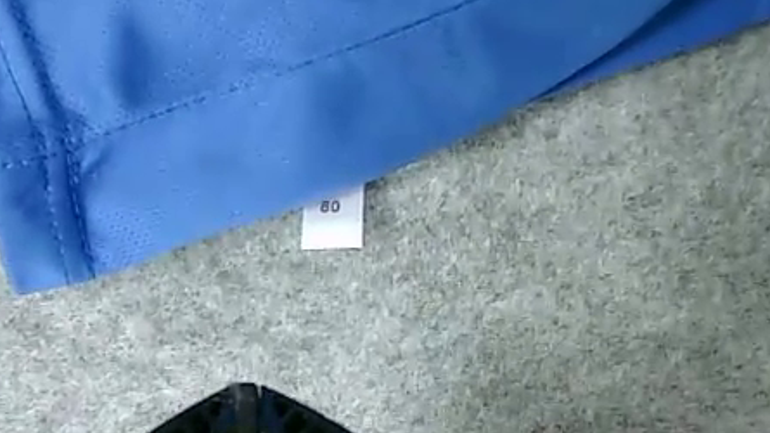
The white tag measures 14 millimeters across.
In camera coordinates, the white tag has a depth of 183 millimeters.
